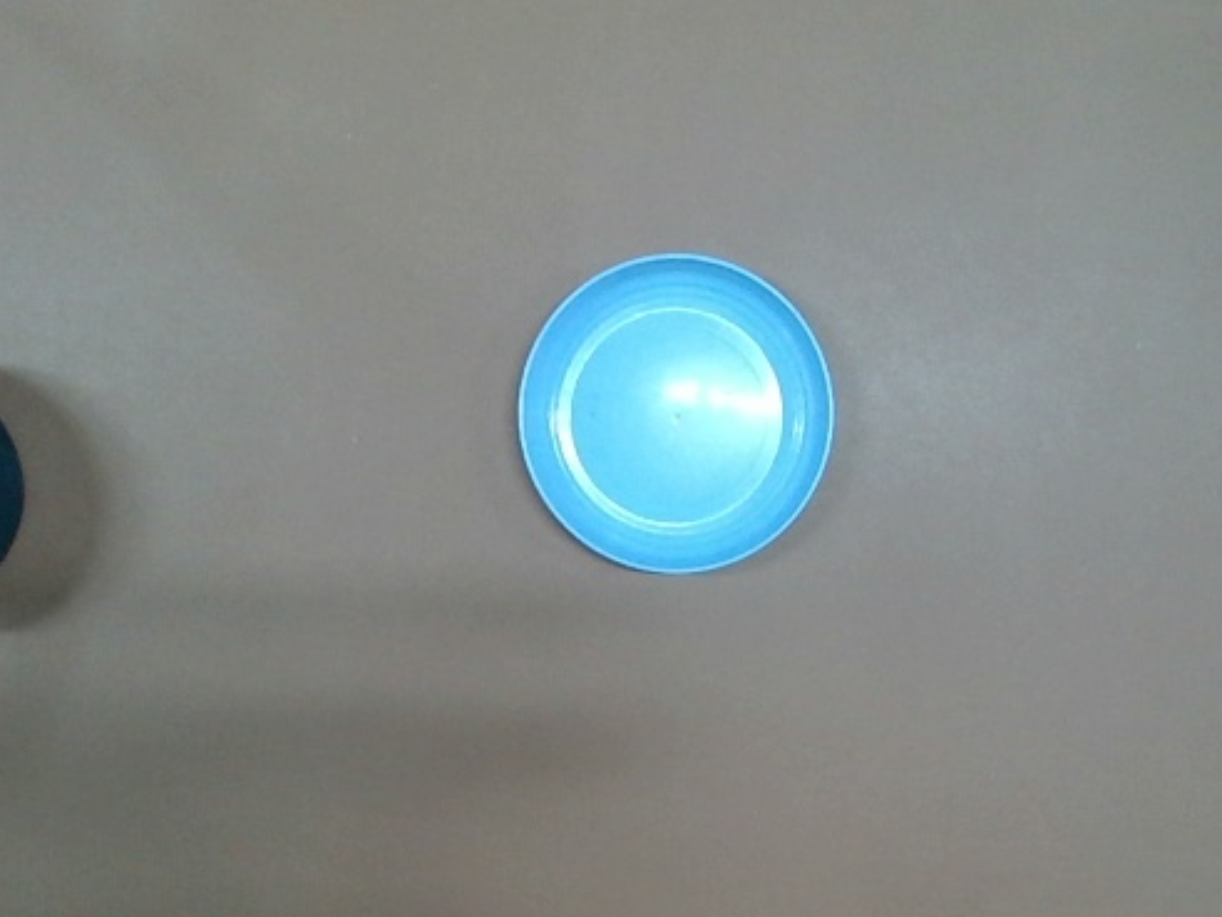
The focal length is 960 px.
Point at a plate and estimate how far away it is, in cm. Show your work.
Position in the image: (674, 398)
Endpoints: (676, 254), (676, 572)
Apparent span = 572 - 254 = 318 px
Physical span ≈ 20.0 cm
Distance from the camera = focal length · physical span / apparent span = 960 · 20.0 / 318 = 60.4 cm
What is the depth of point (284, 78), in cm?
60.0
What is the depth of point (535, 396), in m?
0.609
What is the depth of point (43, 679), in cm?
65.1
